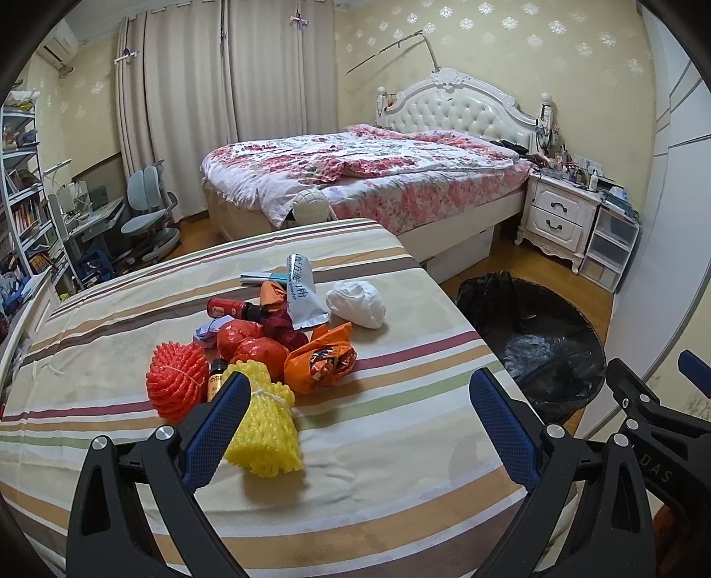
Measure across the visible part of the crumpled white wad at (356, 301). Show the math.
Actual span: about 5.7 cm
Opposite edges: (326, 293), (385, 310)
Span in the image = sqrt((385 - 326)^2 + (310 - 293)^2) = 61 px
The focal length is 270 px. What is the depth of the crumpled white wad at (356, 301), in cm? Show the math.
Distance from the camera = focal length * actual span / span in the image = 270 * 5.7 / 61 = 25.2 cm
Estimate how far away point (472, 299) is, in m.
0.420
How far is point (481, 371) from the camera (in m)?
0.101
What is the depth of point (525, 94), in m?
1.368
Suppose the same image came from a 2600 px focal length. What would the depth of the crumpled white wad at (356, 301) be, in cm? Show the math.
Distance from the camera = focal length * actual span / span in the image = 2600 * 5.7 / 61 = 243.0 cm
